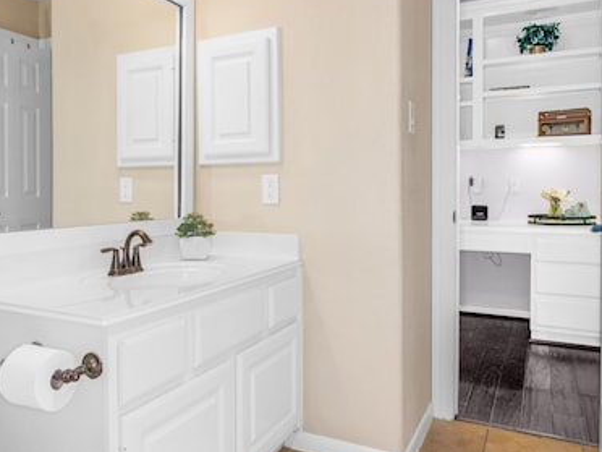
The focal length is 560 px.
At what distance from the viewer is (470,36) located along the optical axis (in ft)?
14.9

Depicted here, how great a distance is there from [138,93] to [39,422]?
1.30 meters

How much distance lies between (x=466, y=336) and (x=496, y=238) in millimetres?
744

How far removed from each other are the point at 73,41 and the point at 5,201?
0.65 metres

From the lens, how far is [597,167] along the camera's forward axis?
14.9 ft

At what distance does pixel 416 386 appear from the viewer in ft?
8.23

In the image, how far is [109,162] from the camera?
6.59ft

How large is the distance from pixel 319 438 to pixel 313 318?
1.59 ft

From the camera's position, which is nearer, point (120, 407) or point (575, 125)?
point (120, 407)

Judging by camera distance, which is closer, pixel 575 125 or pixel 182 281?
pixel 182 281

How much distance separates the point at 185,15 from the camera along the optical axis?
2392 millimetres

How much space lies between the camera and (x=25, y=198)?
162 cm

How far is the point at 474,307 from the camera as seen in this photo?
5.01 metres

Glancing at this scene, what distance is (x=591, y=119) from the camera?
4.38m

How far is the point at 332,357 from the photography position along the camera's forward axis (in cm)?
234

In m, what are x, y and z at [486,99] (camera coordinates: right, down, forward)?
(1.43, -1.00, 4.62)

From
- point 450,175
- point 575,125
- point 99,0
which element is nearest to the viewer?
point 99,0

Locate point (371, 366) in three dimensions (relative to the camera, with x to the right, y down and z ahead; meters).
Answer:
(0.26, 0.55, 2.29)

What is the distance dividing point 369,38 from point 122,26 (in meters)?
0.96

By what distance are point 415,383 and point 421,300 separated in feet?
1.15

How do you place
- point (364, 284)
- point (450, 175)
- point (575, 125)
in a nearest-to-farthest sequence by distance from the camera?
point (364, 284)
point (450, 175)
point (575, 125)

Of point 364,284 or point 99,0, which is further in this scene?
point 364,284

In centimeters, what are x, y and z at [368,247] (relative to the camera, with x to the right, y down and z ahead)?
(25, 8, 225)
